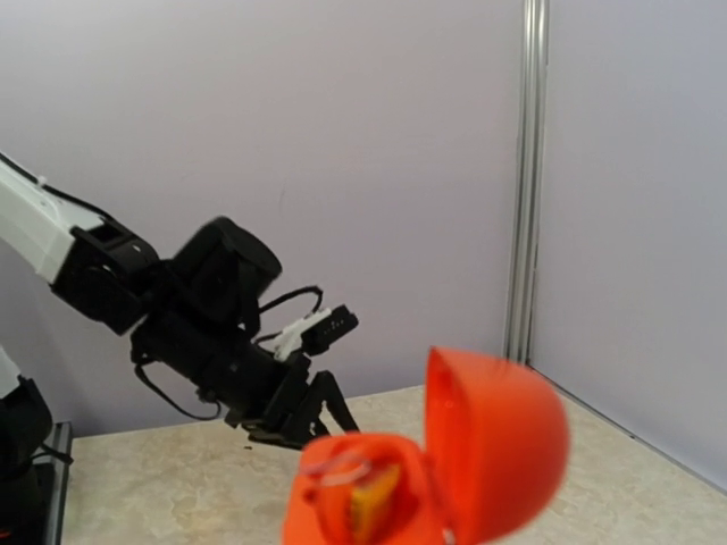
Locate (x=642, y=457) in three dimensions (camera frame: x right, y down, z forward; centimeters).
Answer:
(36.2, 23.4, 67.5)

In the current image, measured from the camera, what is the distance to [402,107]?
831 mm

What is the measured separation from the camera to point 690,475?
2.062 feet

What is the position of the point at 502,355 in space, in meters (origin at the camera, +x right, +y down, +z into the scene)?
(0.259, 0.148, 1.013)

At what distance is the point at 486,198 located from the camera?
0.924 metres

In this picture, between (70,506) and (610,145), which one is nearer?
(70,506)

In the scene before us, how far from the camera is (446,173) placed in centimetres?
88.4

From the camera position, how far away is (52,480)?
0.602 m

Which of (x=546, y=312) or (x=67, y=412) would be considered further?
(x=546, y=312)

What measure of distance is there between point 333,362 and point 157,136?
1.381 ft

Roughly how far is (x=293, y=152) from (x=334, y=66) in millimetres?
133

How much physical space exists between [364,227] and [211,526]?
18.43 inches

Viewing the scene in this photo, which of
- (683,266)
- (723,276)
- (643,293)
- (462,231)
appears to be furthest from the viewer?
(462,231)

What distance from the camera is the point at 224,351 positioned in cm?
45.6

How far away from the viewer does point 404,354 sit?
931 mm

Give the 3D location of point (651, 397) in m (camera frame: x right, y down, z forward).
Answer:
(0.403, 0.172, 0.736)

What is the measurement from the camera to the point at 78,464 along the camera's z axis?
0.652m

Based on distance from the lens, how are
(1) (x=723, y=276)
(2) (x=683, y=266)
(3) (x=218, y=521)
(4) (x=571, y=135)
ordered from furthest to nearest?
1. (4) (x=571, y=135)
2. (2) (x=683, y=266)
3. (1) (x=723, y=276)
4. (3) (x=218, y=521)

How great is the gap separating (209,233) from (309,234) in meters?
0.396

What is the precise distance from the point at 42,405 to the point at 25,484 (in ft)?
0.273

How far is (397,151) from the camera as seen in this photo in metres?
0.844

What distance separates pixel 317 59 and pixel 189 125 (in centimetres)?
19.7

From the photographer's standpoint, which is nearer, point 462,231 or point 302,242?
point 302,242
